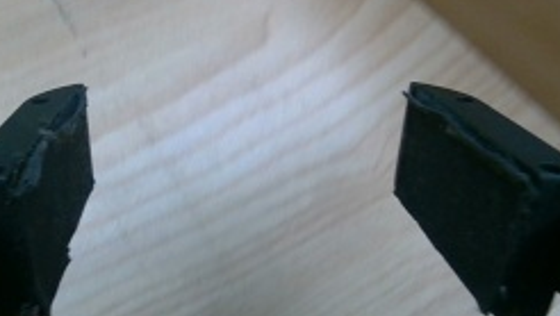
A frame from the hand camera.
The camera sees point <274, 305> at a depth of 14.4 centimetres.
Point <30, 248> sits 6.9 centimetres from the camera.
From the viewpoint of this photo, point <269, 69> is 18.2 centimetres away.
Relative to the camera, point <103, 57> sits at a depth of 17.7 centimetres.
From where the picture was taken, point <278, 144> is about 16.8 centimetres away.
Measured from the camera, point <524, 78> is 18.3 centimetres away.
Point <140, 28> appears at a camera distance of 18.5 centimetres.
